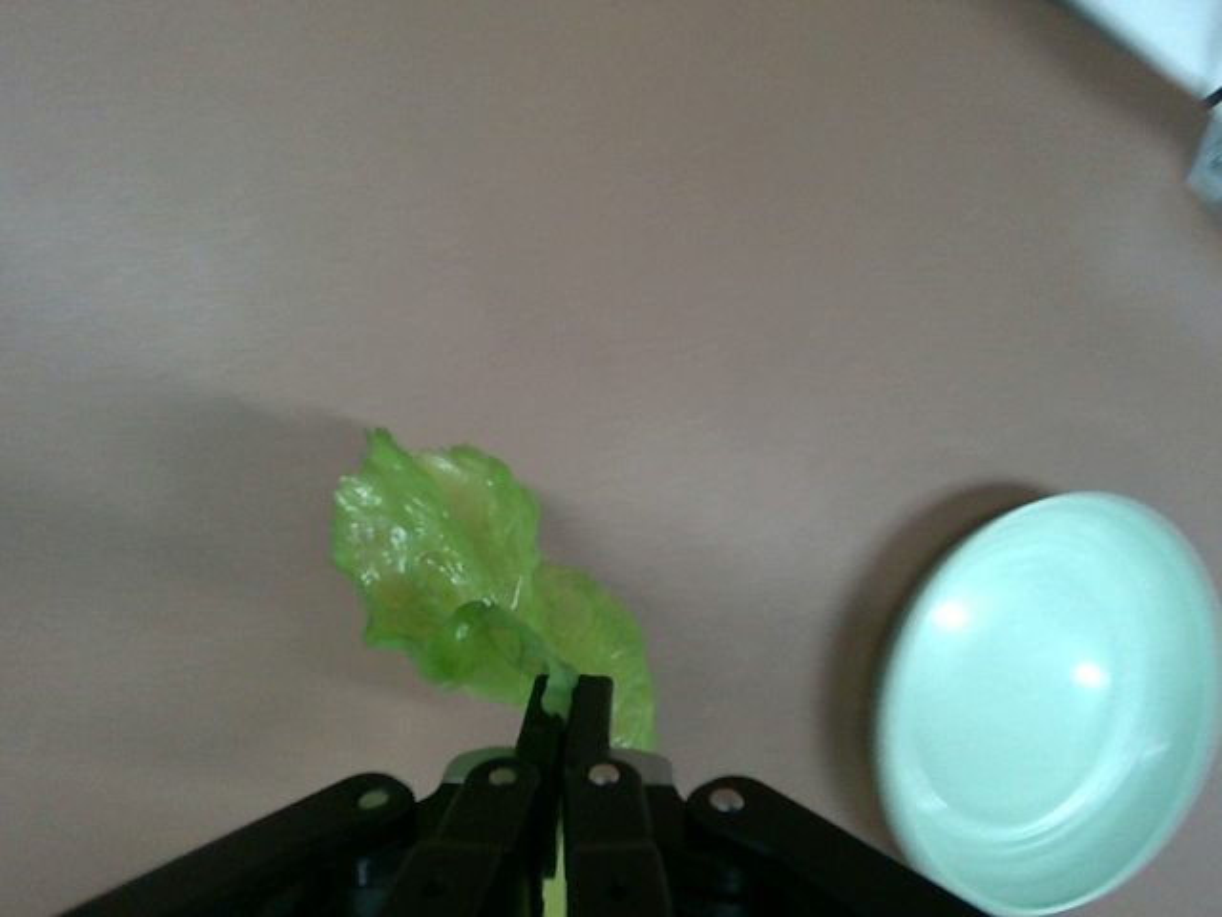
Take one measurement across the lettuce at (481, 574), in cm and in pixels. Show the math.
Physical size ≈ 7.6 cm
Edge pixels: (334, 524), (641, 630)
Size in pixels = √((641 - 334)² + (630 - 524)²) = 325 px
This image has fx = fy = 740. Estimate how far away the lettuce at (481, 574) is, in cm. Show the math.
Distance = focal length · physical size / size in pixels = 740 · 7.6 / 325 = 17.3 cm
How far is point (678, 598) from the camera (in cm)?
30.8
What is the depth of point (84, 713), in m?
0.244
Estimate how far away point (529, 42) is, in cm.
27.7
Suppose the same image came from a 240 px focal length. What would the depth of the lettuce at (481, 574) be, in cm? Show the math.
Distance = focal length · physical size / size in pixels = 240 · 7.6 / 325 = 5.6 cm
